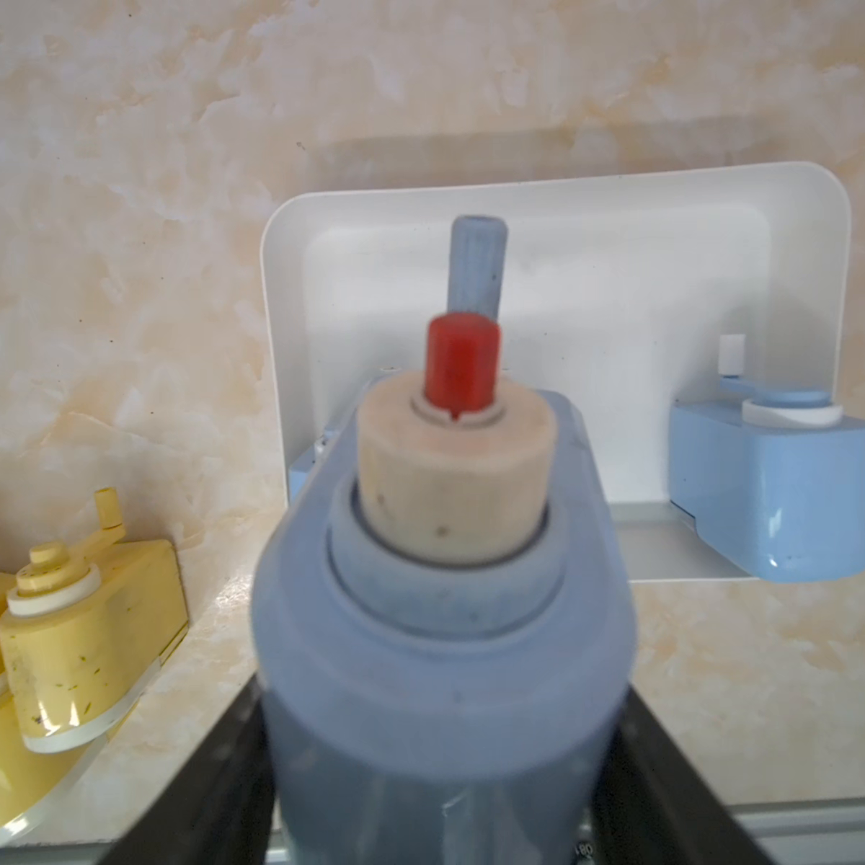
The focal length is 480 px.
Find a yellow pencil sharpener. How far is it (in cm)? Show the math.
Location: (94, 623)
Edges: (20, 571), (143, 688)
Size in the image = √((143 - 20)² + (688 - 571)²) = 170 px
Real size ≈ 8.0 cm
Distance = focal length × real size / size in the image = 480 × 8.0 / 170 = 22.6 cm
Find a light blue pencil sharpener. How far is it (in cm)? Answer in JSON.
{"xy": [772, 463], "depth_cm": 20.0}
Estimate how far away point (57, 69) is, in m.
0.251
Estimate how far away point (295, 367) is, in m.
0.258
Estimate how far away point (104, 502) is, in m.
0.265
